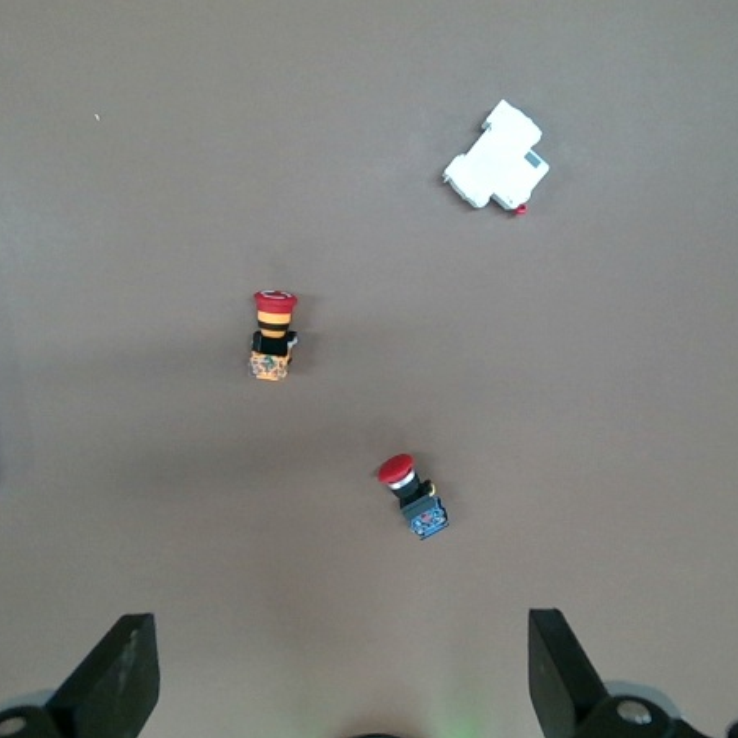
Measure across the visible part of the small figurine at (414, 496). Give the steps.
Actual size ~ 8.1 cm
Edge pixels: (391, 459), (437, 531)
Size in the image = sqrt((437 - 391)**2 + (531 - 459)**2) = 85 px
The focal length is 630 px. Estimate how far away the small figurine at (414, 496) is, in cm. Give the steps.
Distance from the camera = focal length * actual size / size in the image = 630 * 8.1 / 85 = 60.0 cm
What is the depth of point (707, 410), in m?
0.603
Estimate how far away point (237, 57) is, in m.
0.533
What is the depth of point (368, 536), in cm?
64.1
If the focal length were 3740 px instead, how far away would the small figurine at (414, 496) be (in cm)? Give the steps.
Distance from the camera = focal length * actual size / size in the image = 3740 * 8.1 / 85 = 356.4 cm
